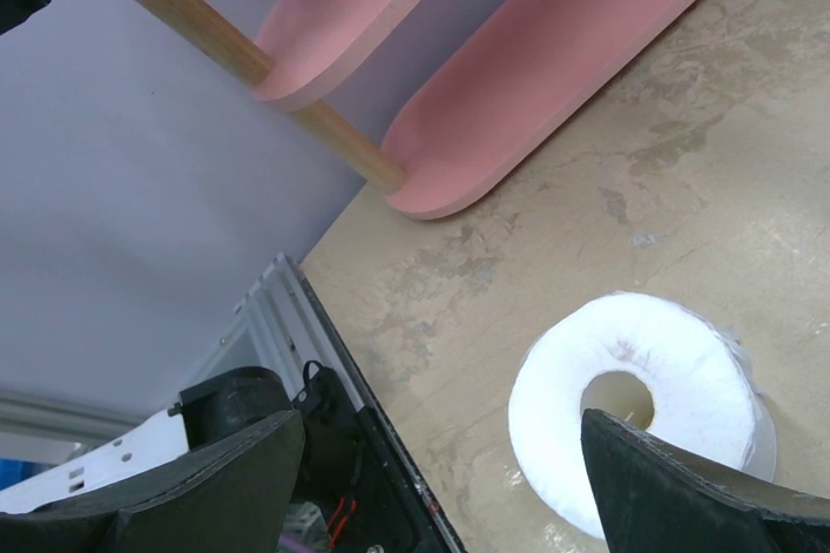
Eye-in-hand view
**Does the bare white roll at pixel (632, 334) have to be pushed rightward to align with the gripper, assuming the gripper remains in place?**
no

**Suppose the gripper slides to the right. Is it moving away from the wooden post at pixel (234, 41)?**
yes

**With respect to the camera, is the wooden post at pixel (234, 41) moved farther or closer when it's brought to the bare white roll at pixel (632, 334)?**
closer

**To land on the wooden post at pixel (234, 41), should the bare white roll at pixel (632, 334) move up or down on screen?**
up

